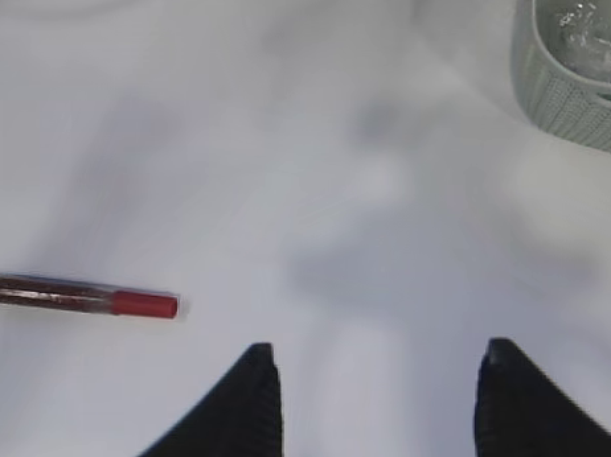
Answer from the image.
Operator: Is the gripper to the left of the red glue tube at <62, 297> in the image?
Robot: no
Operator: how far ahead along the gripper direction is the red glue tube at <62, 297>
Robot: The red glue tube at <62, 297> is 21.3 cm ahead.
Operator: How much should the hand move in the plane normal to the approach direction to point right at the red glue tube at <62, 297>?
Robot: The sideways and vertical offset from the gripper's axis to the red glue tube at <62, 297> is 16.6 cm left and 11.1 cm down.
